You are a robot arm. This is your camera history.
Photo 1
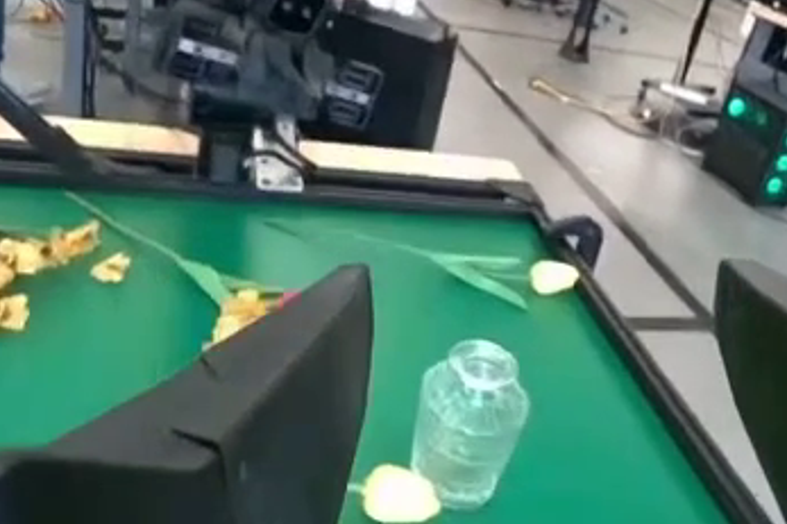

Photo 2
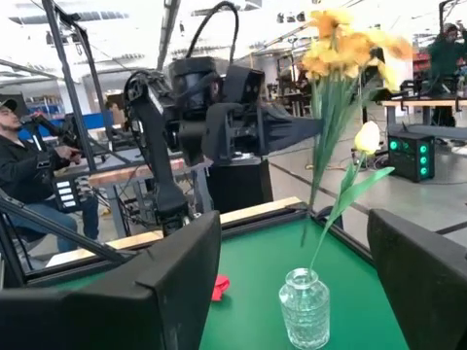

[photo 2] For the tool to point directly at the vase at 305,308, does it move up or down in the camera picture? down
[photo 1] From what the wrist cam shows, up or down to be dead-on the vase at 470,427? down
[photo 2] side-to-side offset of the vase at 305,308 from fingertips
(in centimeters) right: 5 cm
